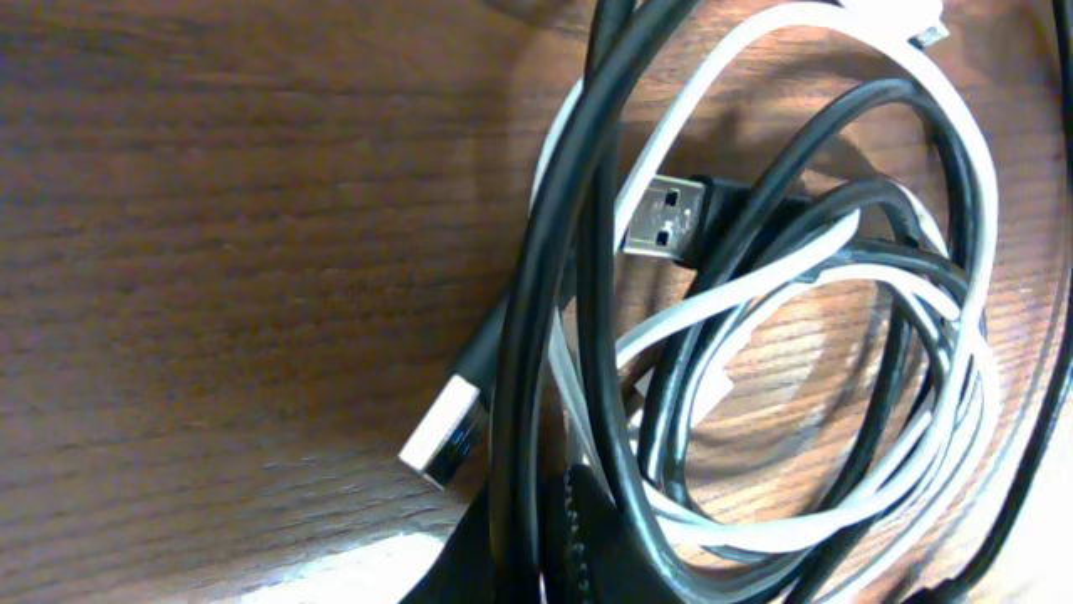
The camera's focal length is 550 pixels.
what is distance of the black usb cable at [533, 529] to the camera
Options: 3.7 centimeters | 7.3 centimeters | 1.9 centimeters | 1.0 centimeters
7.3 centimeters
